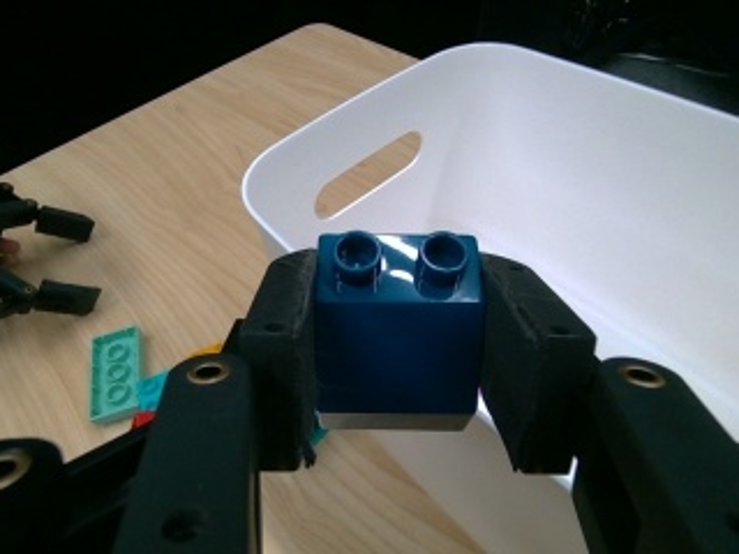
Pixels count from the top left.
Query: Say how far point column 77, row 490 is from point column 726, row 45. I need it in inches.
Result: Roughly 69.8 in
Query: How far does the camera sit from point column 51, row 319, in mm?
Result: Roughly 369 mm
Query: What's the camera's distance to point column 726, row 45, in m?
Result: Roughly 1.373 m
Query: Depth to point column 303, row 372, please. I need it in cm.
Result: Roughly 7.9 cm
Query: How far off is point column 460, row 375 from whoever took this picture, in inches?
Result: Roughly 3.9 in
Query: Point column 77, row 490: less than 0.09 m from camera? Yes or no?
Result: Yes
